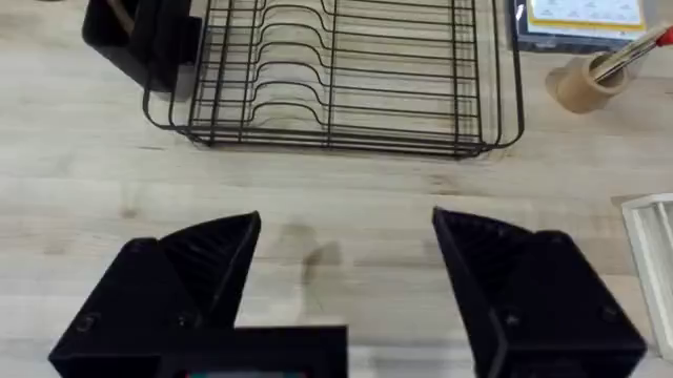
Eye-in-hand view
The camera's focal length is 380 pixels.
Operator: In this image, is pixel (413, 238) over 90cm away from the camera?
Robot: no
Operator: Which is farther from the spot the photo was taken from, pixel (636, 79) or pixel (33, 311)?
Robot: pixel (636, 79)
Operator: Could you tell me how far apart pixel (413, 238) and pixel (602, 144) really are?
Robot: around 28.7cm
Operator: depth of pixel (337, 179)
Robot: around 48.4cm
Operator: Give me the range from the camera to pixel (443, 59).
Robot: around 53.3cm
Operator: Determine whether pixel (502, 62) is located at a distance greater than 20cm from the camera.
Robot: yes
